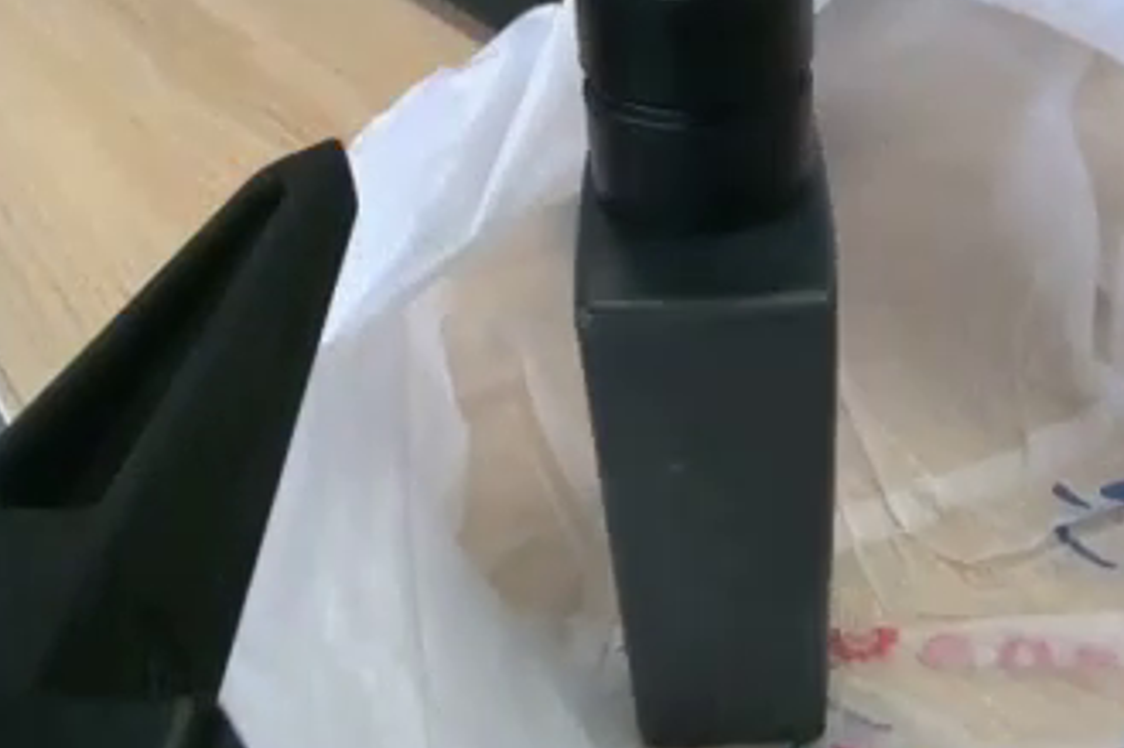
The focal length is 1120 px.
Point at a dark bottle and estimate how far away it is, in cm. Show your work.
Location: (705, 264)
Edge pixels: (579, 312), (835, 312)
Span in pixels = 835 - 579 = 256 px
Actual span ≈ 3.0 cm
Depth = focal length · actual span / span in pixels = 1120 · 3.0 / 256 = 13.1 cm
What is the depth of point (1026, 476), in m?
0.231
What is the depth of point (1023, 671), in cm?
19.8
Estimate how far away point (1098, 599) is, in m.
0.209
